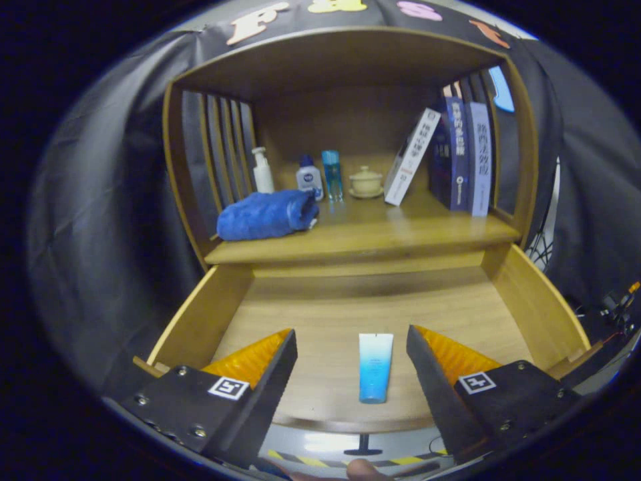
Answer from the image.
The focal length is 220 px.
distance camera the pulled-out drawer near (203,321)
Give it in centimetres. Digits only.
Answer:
28.1
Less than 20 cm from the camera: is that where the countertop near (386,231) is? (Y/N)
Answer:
N
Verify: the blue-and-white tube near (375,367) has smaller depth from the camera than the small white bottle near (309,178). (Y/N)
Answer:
Y
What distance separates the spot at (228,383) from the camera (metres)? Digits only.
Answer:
0.068
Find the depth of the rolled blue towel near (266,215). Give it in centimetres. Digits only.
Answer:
34.6
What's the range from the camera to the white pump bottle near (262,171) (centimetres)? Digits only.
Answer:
49.4
